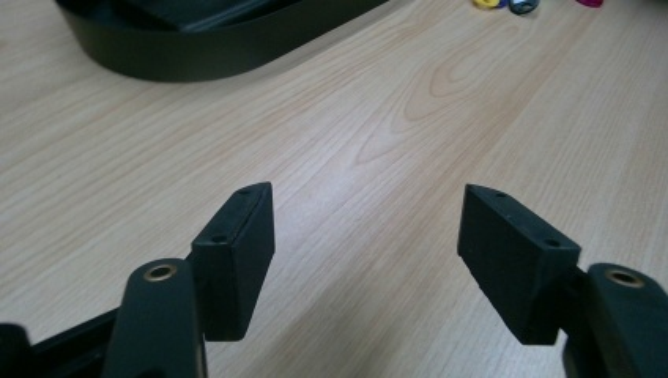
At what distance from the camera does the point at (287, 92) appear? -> Its depth is about 20.2 centimeters.
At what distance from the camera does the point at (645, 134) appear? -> Its depth is about 20.2 centimeters.
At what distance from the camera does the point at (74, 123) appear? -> Its depth is about 17.4 centimeters.
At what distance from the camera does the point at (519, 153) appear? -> Its depth is about 18.4 centimeters.
